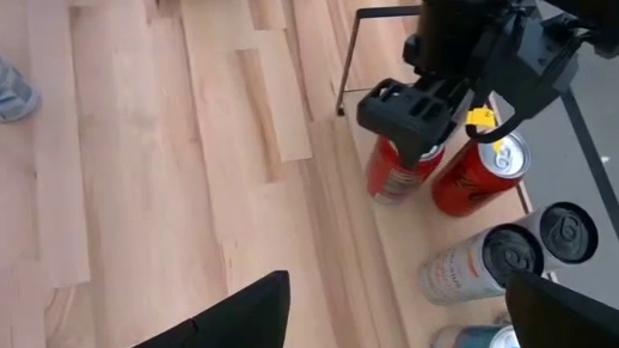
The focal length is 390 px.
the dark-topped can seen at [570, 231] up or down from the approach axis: down
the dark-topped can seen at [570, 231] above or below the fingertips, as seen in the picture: above
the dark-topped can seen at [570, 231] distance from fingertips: 27.6cm
